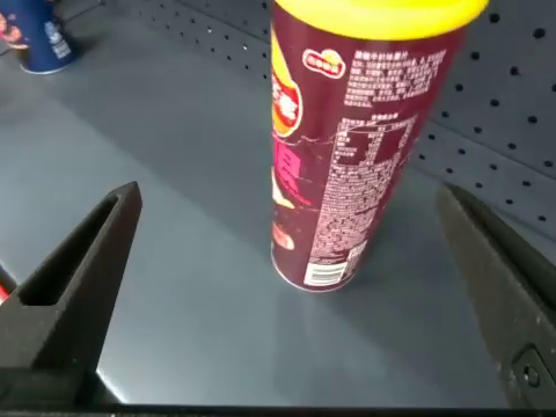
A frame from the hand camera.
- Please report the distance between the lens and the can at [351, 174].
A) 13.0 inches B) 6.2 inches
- B
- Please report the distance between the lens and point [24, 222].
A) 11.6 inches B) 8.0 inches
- A
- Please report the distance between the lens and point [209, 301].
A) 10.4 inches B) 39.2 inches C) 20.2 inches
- A
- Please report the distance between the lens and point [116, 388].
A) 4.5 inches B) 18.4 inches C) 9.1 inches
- C
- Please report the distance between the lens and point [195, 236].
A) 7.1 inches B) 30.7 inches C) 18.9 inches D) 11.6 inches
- D
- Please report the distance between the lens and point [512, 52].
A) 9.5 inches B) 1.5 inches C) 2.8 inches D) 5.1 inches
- A
